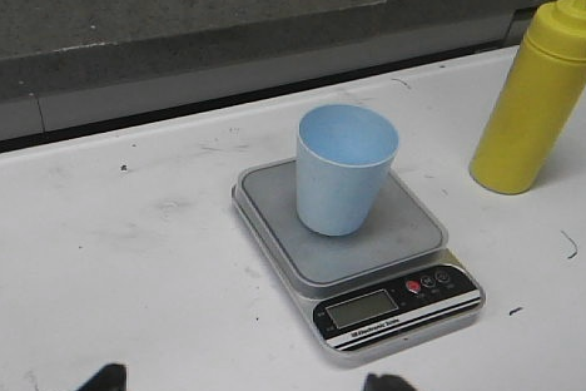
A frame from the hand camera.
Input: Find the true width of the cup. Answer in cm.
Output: 6.6 cm
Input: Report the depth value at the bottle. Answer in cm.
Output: 48.6 cm
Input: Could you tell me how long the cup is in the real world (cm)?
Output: 9.9 cm
